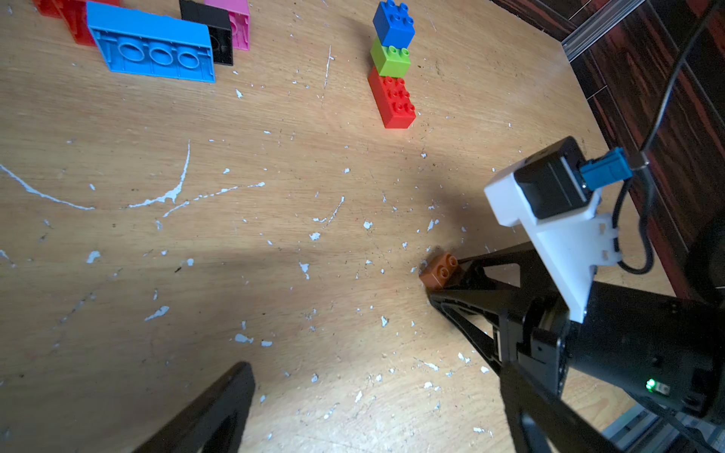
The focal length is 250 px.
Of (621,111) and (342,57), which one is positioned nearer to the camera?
(342,57)

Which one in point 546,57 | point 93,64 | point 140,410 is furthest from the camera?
point 546,57

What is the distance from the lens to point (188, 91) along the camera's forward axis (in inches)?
7.80

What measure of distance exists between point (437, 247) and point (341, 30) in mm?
258

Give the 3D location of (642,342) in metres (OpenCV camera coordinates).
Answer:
(0.148, 0.058, 0.137)

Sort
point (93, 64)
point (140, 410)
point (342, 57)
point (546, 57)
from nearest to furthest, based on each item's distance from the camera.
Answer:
point (140, 410) → point (93, 64) → point (342, 57) → point (546, 57)

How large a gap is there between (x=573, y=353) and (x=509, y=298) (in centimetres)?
4.5

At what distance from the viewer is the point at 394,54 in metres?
0.259

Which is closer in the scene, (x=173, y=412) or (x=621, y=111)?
(x=173, y=412)

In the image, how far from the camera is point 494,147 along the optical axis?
0.363 metres

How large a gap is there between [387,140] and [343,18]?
157 millimetres

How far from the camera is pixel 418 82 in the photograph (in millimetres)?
332

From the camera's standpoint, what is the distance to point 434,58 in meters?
0.364

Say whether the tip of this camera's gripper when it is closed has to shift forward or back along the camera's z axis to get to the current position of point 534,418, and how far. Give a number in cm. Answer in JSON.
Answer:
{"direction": "back", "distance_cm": 2.0}

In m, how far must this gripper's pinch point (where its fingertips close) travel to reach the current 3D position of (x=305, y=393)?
0.103

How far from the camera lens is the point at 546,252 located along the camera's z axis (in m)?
0.136

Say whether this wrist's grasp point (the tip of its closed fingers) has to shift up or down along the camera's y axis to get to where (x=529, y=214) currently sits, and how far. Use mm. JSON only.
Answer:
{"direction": "up", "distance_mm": 58}

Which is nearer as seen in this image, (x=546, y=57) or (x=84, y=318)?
(x=84, y=318)

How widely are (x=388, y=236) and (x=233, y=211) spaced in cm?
13.0

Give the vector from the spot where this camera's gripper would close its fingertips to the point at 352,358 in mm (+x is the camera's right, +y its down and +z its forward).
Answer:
(-13, 41, 96)

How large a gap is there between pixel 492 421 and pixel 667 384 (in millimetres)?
141

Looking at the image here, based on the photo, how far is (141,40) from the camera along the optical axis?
0.565ft

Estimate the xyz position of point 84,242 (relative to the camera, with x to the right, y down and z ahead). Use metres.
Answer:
(-0.165, 0.007, 0.146)

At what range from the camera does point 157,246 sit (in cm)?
16.0

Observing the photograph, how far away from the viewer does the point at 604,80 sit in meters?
0.601

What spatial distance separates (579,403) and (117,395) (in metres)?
0.408

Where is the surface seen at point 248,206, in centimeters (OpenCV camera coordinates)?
(-9.2, -1.6, 19.2)
